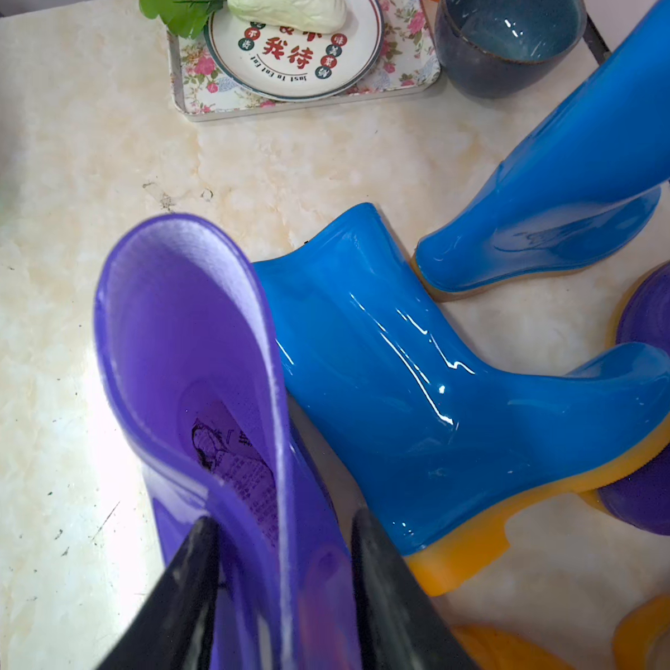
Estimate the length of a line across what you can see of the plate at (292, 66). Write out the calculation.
Real size ≈ 18.3 cm
Opposite edges: (213, 58), (381, 46)
Apparent size = √((381 - 213)² + (58 - 46)²) = 168 px
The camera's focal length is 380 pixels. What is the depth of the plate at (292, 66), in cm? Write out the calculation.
Depth = focal length × real size / apparent size = 380 × 18.3 / 168 = 41.4 cm
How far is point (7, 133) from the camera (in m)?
0.408
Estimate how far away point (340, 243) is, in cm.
35.0
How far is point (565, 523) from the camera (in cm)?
31.1
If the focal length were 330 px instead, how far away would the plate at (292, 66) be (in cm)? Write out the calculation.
Depth = focal length × real size / apparent size = 330 × 18.3 / 168 = 35.9 cm
